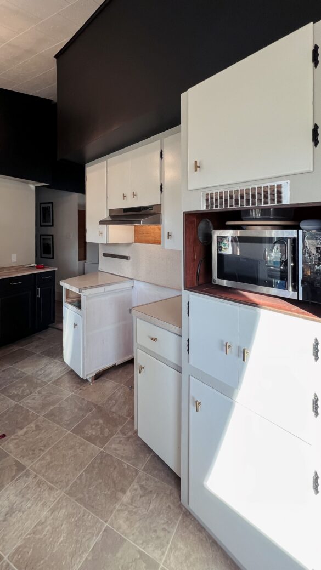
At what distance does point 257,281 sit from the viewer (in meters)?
1.20

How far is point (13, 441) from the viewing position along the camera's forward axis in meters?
2.04

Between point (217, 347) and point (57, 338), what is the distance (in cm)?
340

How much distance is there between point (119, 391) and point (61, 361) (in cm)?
102

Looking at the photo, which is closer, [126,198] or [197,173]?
[197,173]

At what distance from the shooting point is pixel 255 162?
1.02 metres

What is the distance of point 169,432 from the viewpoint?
1641mm

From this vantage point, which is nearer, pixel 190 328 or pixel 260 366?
pixel 260 366

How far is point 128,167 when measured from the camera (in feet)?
8.43

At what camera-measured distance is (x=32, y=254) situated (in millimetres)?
4633

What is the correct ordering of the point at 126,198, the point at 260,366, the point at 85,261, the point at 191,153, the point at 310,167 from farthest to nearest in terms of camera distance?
the point at 85,261, the point at 126,198, the point at 191,153, the point at 260,366, the point at 310,167

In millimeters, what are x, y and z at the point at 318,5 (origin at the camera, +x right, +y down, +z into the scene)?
(673, -1191, 1171)

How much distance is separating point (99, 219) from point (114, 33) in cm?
156

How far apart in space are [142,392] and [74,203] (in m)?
5.18

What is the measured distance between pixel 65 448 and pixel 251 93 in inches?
92.0

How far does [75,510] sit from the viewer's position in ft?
4.97

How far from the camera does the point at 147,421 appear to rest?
1.81 meters

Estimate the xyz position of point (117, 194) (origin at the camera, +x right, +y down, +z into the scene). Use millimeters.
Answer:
(-432, -904, 2736)

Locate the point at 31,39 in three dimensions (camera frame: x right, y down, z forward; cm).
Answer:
(-115, -219, 245)

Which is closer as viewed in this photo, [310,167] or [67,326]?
[310,167]

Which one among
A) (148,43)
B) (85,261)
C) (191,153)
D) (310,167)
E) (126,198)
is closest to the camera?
(310,167)

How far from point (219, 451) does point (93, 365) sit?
6.07 feet

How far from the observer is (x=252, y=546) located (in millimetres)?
1145
